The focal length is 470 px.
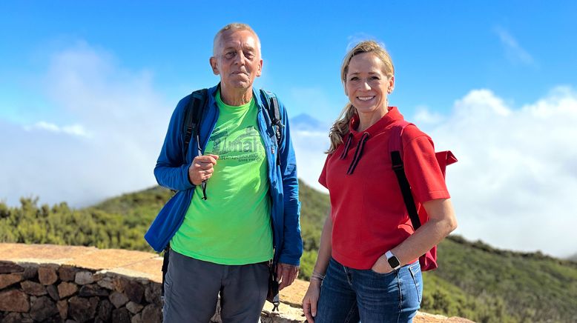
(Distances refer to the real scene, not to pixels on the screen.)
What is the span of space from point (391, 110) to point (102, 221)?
7.26 meters

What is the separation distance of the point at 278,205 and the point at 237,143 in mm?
380

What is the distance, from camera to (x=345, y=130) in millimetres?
2254

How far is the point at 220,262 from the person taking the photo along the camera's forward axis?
2.32 m

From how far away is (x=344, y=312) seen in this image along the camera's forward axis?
2080 mm

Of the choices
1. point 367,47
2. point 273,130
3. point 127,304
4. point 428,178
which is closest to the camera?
point 428,178

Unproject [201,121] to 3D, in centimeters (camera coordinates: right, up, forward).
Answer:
(-44, 20, 242)

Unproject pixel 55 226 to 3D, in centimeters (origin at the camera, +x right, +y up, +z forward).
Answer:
(-351, -98, 717)

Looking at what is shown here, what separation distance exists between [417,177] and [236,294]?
3.88 ft

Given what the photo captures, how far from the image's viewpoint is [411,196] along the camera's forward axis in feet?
5.97

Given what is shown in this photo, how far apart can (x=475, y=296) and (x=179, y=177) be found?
24.5ft

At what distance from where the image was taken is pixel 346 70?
7.08 ft

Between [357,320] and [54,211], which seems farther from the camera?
[54,211]

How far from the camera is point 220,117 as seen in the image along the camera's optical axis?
242 cm

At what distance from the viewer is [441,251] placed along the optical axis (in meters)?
14.4

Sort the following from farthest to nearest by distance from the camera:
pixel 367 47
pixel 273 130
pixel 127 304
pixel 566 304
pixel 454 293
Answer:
pixel 566 304 → pixel 454 293 → pixel 127 304 → pixel 273 130 → pixel 367 47

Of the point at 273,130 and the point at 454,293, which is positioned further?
the point at 454,293

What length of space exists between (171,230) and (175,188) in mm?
220

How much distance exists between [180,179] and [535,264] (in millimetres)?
16197

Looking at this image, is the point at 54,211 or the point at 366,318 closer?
the point at 366,318

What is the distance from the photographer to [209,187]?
7.64 feet

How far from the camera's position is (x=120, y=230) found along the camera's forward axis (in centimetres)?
746

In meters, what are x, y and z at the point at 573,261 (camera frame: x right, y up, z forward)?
(11.06, -3.90, 18.41)
